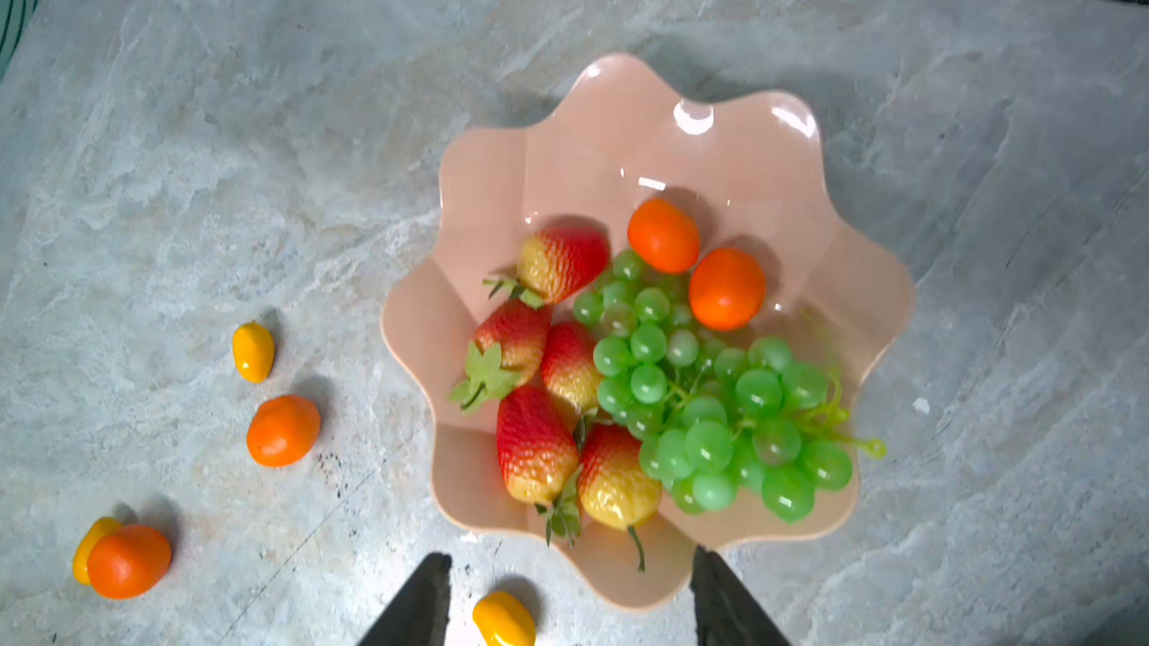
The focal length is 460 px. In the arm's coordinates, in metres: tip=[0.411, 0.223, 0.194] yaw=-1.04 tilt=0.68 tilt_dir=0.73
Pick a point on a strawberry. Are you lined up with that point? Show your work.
Strawberry: at (507, 344)
Where the gripper would land if it went straight down: (605, 490)
Error right in the image: about -0.054 m
Error up in the image: about 0.068 m
Image right, in the arm's axes = (cos(yaw), sin(yaw)) = (cos(-1.04), sin(-1.04)) = (0.506, -0.862)
Image up, in the arm's axes = (-sin(yaw), cos(yaw)) = (0.862, 0.506)
Move = error right * image right + error up * image up = -0.054 * (0.506, -0.862) + 0.068 * (0.862, 0.506) = (0.031, 0.081) m
Target = tip + move = (0.411, 0.223) + (0.031, 0.081) = (0.442, 0.304) m
Distance to move = sqrt(0.031^2 + 0.081^2) = 0.087 m
Lined up (within 0.02 m)? 0.087 >= 0.02, so no
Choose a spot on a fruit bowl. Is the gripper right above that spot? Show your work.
Fruit bowl: at (628, 142)
Where the gripper would land if it went straight down: (605, 490)
Error right in the image: about 0.014 m
Error up in the image: about 0.183 m
Image right, in the arm's axes = (cos(yaw), sin(yaw)) = (cos(-1.04), sin(-1.04)) = (0.506, -0.862)
Image up, in the arm's axes = (-sin(yaw), cos(yaw)) = (0.862, 0.506)
Move = error right * image right + error up * image up = 0.014 * (0.506, -0.862) + 0.183 * (0.862, 0.506) = (0.165, 0.081) m
Target = tip + move = (0.411, 0.223) + (0.165, 0.081) = (0.576, 0.304) m
Distance to move = sqrt(0.165^2 + 0.081^2) = 0.184 m
Lined up (within 0.02 m)? 0.184 >= 0.02, so no
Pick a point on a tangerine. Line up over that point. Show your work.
Tangerine: at (728, 282)
Where the gripper would land if it went straight down: (605, 490)
Error right in the image: about 0.063 m
Error up in the image: about 0.096 m
Image right, in the arm's axes = (cos(yaw), sin(yaw)) = (cos(-1.04), sin(-1.04)) = (0.506, -0.862)
Image up, in the arm's axes = (-sin(yaw), cos(yaw)) = (0.862, 0.506)
Move = error right * image right + error up * image up = 0.063 * (0.506, -0.862) + 0.096 * (0.862, 0.506) = (0.115, -0.006) m
Target = tip + move = (0.411, 0.223) + (0.115, -0.006) = (0.526, 0.217) m
Distance to move = sqrt(0.115^2 + (-0.006)^2) = 0.115 m
Already lined up (within 0.02 m)? 0.115 >= 0.02, so no
